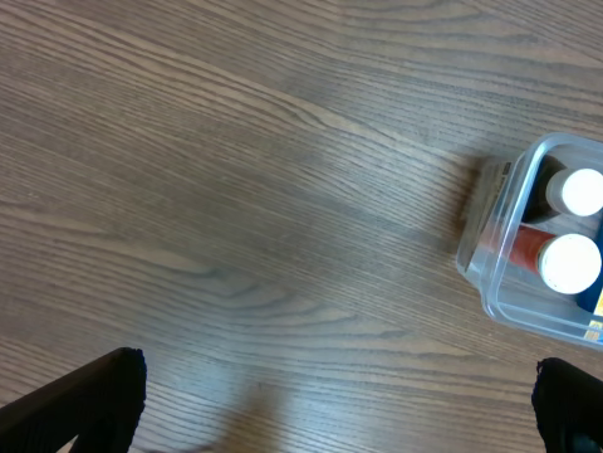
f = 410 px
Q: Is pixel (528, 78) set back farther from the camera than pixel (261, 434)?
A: No
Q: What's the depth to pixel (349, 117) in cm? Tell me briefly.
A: From the viewpoint of this photo, pixel (349, 117) is 34.5 cm away.
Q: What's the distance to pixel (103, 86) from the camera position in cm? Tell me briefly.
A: From the viewpoint of this photo, pixel (103, 86) is 34.8 cm away.
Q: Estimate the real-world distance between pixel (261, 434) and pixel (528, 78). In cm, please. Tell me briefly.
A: The estimated distance from pixel (528, 78) to pixel (261, 434) is 40.2 cm.
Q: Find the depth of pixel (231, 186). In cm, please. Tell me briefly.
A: Pixel (231, 186) has a depth from the camera of 35.5 cm.
